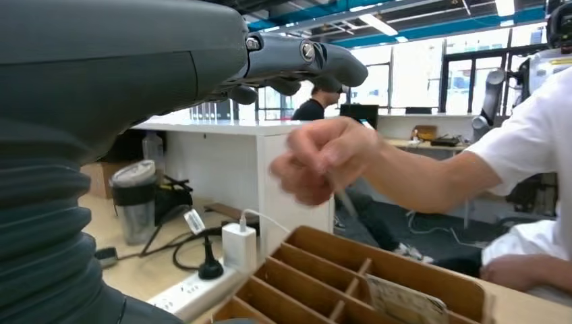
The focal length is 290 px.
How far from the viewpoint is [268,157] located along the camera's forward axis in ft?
1.510
